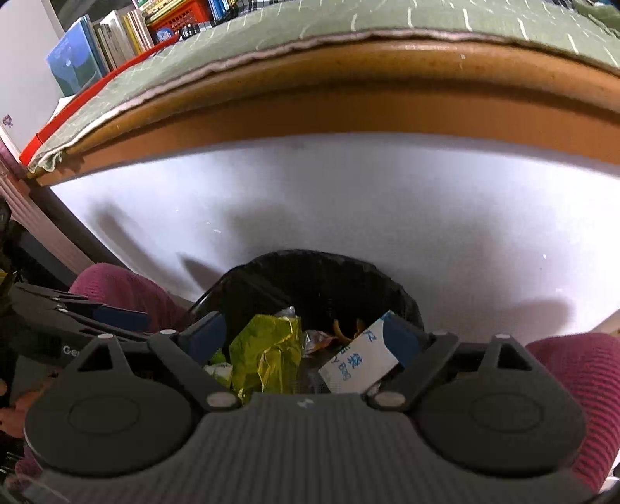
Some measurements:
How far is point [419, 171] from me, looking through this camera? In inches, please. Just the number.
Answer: 8.7
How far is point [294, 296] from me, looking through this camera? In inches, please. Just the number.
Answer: 16.1
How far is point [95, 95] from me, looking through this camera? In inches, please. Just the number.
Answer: 17.7
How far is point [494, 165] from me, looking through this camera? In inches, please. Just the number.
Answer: 7.3
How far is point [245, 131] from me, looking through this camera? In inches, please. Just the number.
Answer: 8.6
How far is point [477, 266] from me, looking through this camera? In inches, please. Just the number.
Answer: 11.3
